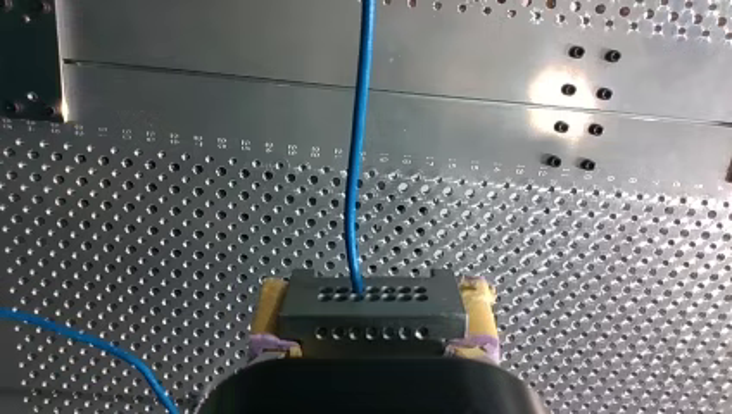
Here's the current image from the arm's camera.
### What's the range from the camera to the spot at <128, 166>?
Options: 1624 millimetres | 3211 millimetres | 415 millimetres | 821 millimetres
415 millimetres

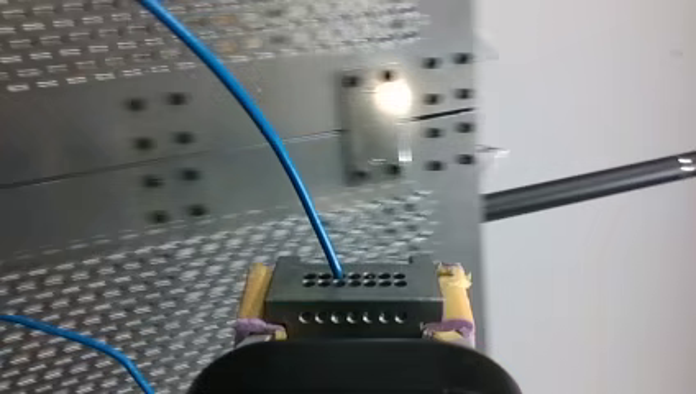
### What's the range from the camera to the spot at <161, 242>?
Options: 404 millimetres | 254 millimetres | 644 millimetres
404 millimetres

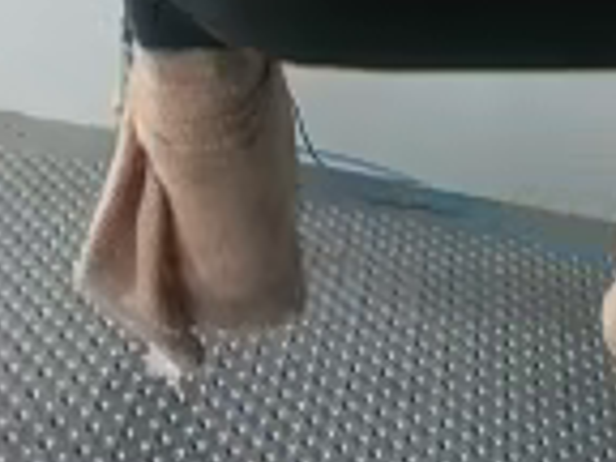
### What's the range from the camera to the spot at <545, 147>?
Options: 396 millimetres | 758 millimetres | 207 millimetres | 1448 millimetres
1448 millimetres

